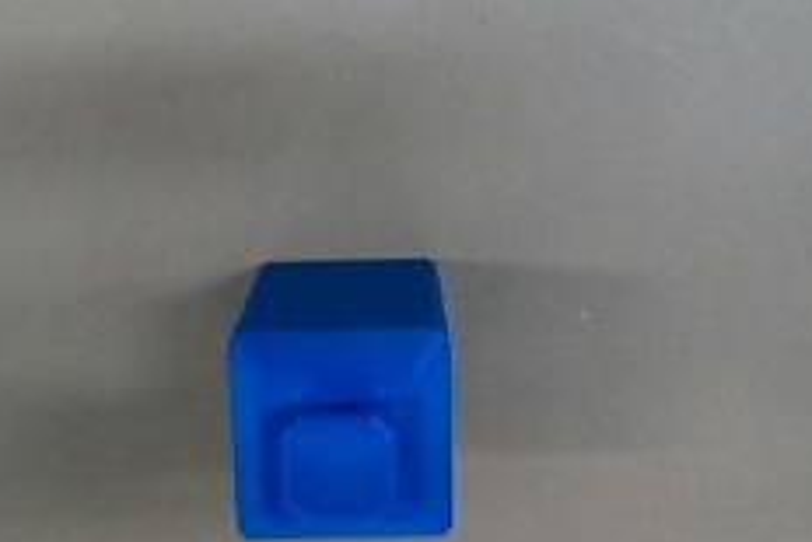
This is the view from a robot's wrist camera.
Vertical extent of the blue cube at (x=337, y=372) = 7.5cm.
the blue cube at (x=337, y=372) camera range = 27.1cm.
